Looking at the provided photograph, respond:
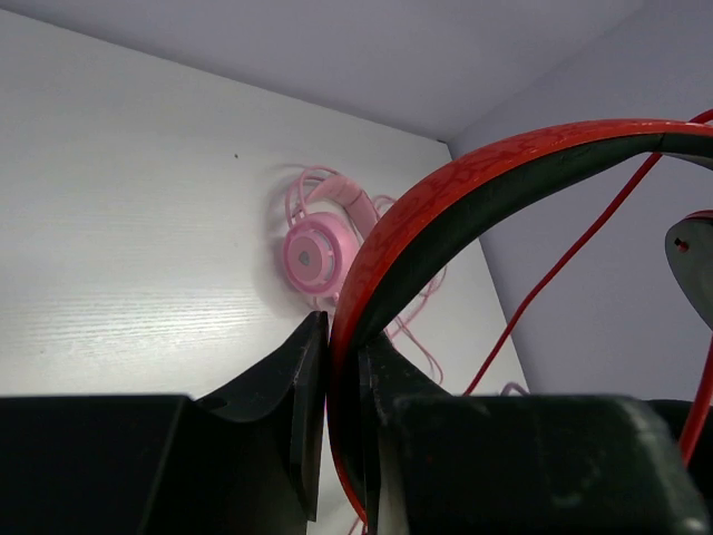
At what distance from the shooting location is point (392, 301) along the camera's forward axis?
11.1 cm

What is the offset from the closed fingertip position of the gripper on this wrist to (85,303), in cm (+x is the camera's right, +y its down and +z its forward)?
(-25.0, 1.2, 25.3)

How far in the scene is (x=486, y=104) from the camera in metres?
0.87

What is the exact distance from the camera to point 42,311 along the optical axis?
1.243ft

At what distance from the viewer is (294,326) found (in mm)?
545

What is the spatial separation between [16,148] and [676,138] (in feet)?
1.68

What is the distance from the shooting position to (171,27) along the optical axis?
52.4cm

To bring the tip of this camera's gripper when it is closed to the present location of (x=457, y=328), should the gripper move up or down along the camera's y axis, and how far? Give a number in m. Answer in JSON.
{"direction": "down", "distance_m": 0.079}

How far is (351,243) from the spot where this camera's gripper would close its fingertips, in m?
0.37

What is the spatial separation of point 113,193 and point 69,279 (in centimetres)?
10.5

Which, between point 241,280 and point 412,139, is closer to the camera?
point 241,280

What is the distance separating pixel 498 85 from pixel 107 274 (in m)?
0.73

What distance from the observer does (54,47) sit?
466 millimetres

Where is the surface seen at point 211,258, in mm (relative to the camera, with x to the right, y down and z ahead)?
(-172, -18, 503)

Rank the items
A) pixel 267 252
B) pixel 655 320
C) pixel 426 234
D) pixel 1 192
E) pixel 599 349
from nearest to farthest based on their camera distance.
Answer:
1. pixel 426 234
2. pixel 1 192
3. pixel 267 252
4. pixel 655 320
5. pixel 599 349

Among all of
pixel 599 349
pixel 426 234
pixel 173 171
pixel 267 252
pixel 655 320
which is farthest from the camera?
pixel 599 349

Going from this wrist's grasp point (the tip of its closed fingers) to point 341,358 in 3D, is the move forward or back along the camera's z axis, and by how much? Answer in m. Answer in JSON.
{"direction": "back", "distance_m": 0.039}

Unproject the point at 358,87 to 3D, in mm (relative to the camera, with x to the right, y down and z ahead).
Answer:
(-2, -308, 718)

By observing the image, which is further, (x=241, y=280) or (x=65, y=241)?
(x=241, y=280)

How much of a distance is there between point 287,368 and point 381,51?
0.66m

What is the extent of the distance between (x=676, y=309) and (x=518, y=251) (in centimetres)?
28.3

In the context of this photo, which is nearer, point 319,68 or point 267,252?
point 267,252

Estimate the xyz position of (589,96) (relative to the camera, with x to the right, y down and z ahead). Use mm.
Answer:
(408, -314, 765)

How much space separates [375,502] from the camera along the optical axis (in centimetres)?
6.7

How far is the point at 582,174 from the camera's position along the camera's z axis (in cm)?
10.8

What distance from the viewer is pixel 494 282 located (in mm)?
914

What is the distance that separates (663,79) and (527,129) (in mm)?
227
